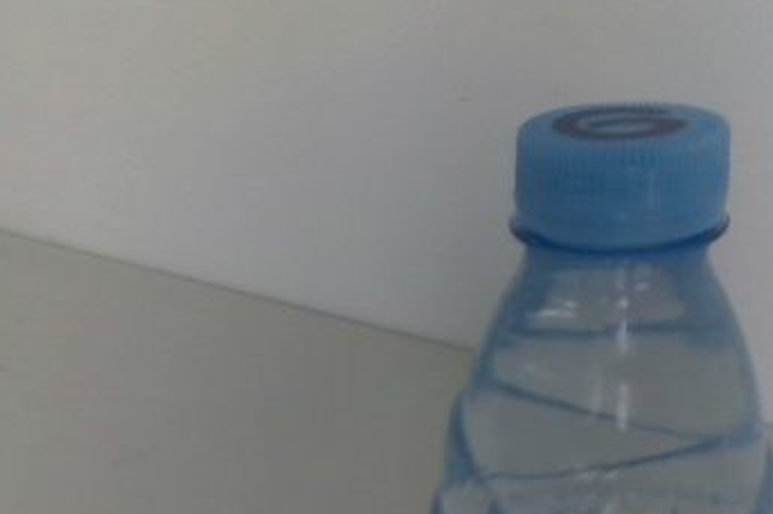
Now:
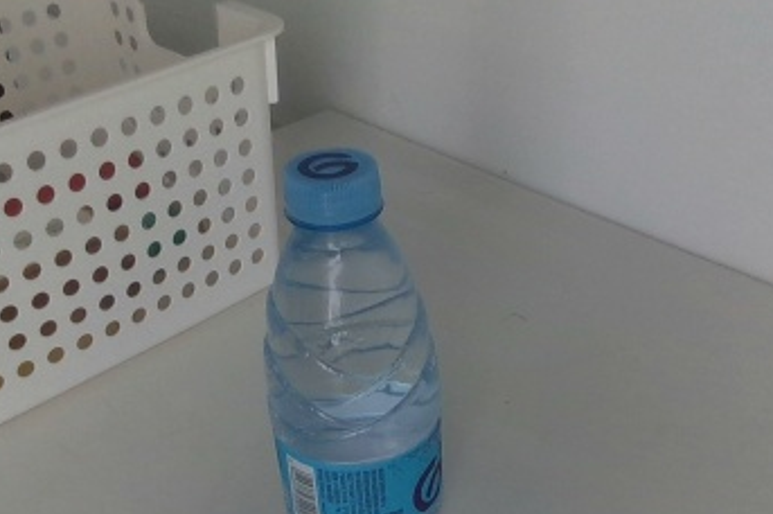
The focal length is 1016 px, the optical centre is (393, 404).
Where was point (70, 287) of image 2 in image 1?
out of view
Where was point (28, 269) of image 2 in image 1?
out of view
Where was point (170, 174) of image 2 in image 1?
out of view
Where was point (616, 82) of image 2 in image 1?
[119, 117]
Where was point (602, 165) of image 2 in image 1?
[133, 213]
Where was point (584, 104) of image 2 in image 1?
[100, 148]
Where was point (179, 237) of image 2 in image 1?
out of view
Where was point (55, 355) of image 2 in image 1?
out of view
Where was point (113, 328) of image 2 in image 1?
out of view
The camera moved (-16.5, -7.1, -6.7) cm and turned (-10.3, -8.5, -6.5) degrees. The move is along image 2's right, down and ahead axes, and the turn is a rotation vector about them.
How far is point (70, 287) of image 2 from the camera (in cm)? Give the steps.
Match in image 1: out of view, so can't triangulate
Depth by eye ≈ 47.6 cm
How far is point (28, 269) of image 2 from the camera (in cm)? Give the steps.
Match in image 1: out of view, so can't triangulate
Depth by eye ≈ 45.7 cm
